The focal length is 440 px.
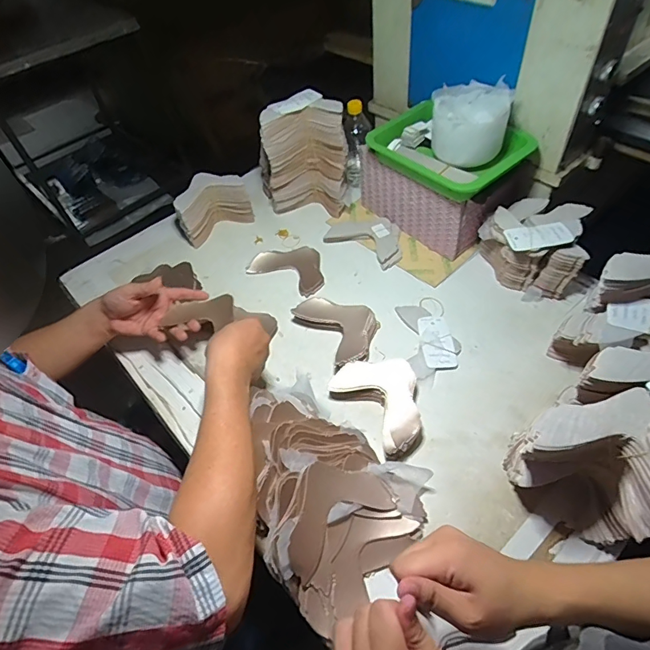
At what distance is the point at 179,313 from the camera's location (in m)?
0.74

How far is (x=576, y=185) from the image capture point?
0.93 m

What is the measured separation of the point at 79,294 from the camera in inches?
36.44

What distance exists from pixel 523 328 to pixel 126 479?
0.68 meters

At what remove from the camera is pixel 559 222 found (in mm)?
787

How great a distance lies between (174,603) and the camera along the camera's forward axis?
1.159 feet

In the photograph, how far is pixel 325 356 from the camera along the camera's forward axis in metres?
0.74

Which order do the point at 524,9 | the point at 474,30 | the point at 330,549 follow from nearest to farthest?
the point at 330,549, the point at 524,9, the point at 474,30

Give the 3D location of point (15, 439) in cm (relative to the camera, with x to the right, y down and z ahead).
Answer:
(-32.3, 11.9, 46.2)

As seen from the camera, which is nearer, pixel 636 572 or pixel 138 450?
pixel 636 572

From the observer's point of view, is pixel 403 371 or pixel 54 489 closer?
pixel 54 489

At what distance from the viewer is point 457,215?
2.599 ft

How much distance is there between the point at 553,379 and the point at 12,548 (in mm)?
723

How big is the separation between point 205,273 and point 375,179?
1.316 ft

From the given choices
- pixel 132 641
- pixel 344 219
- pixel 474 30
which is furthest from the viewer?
pixel 344 219

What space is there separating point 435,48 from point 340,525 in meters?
0.90

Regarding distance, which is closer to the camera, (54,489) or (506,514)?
(54,489)

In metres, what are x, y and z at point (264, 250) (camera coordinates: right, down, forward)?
(-0.127, -0.157, 0.932)

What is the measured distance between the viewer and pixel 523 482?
55.3cm

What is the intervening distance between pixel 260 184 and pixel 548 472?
85.3cm

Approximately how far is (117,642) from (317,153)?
0.84 metres

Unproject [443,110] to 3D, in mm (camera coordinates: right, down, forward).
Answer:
(194, -349, 722)

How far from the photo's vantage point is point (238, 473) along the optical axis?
17.74 inches
